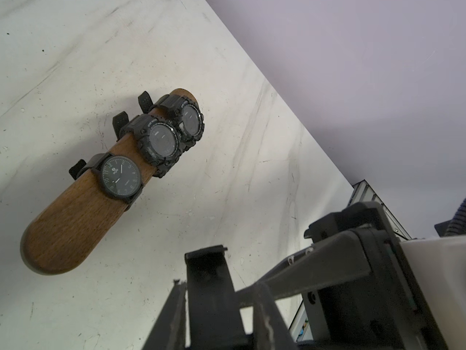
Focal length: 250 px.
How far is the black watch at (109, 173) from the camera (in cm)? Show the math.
Physical size ≈ 5.5 cm
Edge pixels: (88, 161), (140, 191)
Size in pixels = √((140 − 88)² + (191 − 161)²) = 60 px
Distance = focal length × physical size / size in pixels = 250 × 5.5 / 60 = 22.9 cm
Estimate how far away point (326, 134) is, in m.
0.692
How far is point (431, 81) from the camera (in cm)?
52.3
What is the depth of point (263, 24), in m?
0.689
